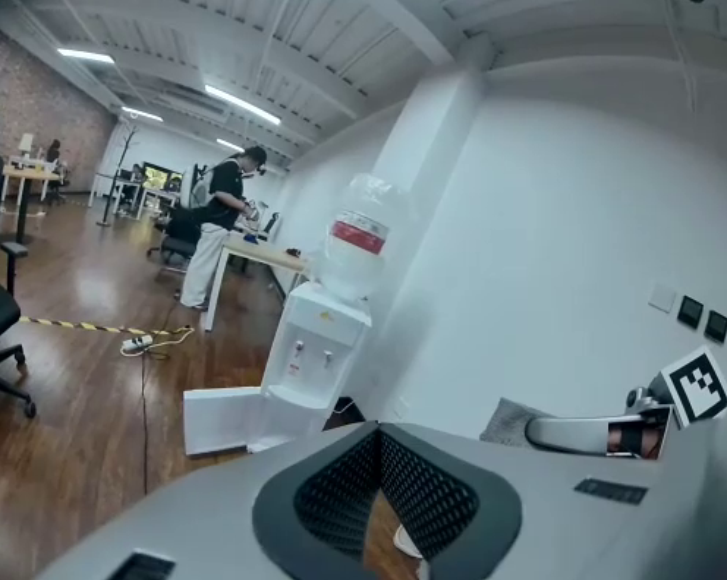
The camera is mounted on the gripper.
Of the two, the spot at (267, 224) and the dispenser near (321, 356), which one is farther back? The spot at (267, 224).
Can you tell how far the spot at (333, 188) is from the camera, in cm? About 255.5 centimetres.
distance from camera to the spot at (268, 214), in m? About 4.378 metres.
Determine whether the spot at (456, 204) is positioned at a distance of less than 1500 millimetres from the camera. Yes.
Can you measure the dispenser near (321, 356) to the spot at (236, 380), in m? About 0.911 metres.
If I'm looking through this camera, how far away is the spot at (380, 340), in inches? About 54.7 inches.
